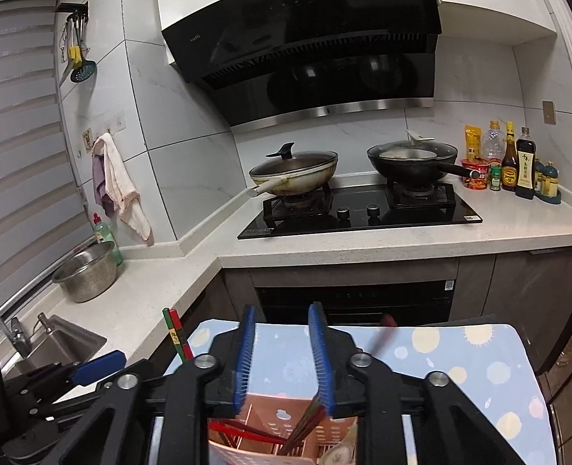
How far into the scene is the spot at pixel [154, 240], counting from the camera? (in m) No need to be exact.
0.80

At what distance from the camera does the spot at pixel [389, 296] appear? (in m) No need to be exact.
0.66

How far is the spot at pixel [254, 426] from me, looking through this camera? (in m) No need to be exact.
0.23

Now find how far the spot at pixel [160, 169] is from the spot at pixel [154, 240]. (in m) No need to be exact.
0.24

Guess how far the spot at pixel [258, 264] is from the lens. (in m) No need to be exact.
0.71

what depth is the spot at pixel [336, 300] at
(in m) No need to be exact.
0.71

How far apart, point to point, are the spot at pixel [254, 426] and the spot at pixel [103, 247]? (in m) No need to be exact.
0.86

